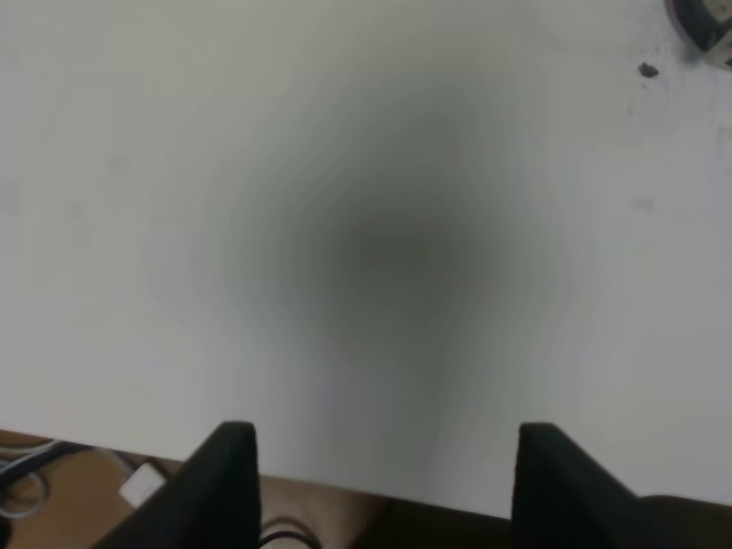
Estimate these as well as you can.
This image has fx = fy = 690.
In this image, the depth of the spot at pixel [79, 88] is roughly 36.3cm.
The segment joining the spot at pixel [479, 181] and the spot at pixel [331, 341] has a length of 11.7cm.
The camera depth at the spot at pixel [331, 341] is 34.8cm.
The segment joining the spot at pixel [79, 88] and the spot at pixel [617, 294] has a length of 30.0cm.
From where the picture was taken, the spot at pixel [38, 392] is about 33.2cm away.
